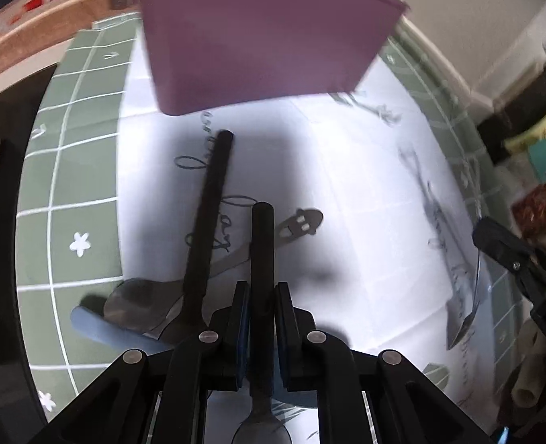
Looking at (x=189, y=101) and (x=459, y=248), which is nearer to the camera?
(x=189, y=101)

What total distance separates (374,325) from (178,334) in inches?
4.61

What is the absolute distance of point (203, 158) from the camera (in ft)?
0.486

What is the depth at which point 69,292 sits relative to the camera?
0.328 ft

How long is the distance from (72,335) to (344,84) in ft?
0.888

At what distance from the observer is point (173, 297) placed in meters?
0.118

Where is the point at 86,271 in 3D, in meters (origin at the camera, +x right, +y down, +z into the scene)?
(-0.105, 0.028, 0.108)

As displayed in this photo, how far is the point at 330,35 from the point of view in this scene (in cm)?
12.8

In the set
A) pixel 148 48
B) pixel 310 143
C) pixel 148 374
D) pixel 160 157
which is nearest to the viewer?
pixel 148 374

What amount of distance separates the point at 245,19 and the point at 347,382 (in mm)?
164

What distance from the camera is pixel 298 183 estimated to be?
0.158 meters

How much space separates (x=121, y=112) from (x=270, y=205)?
0.130 meters

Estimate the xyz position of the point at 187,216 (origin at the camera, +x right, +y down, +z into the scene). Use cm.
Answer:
(-4.9, -0.3, 13.5)

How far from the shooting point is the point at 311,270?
0.465 ft

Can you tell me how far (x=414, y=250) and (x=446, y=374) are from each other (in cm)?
11.5

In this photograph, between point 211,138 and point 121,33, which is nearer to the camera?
point 211,138

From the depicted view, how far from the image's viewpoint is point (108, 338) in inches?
3.72

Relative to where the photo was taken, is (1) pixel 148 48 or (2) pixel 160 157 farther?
(2) pixel 160 157

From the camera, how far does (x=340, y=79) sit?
0.178 metres

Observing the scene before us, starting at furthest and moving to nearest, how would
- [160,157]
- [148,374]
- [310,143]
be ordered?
[310,143] → [160,157] → [148,374]

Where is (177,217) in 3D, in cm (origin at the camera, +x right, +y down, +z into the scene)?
(-5.4, -0.3, 13.3)

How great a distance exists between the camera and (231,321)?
0.087 meters

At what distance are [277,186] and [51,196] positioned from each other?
0.497 feet
